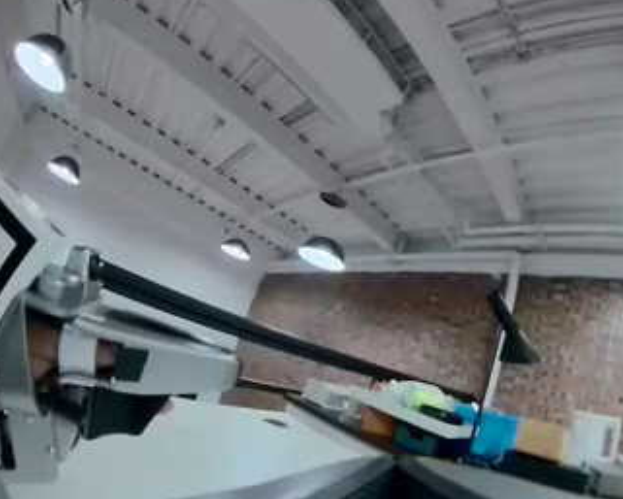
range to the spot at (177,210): 599.5 centimetres.
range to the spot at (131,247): 545.5 centimetres.
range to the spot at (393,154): 247.9 centimetres.
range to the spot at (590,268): 197.5 centimetres.
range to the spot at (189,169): 459.7 centimetres.
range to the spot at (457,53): 165.0 centimetres.
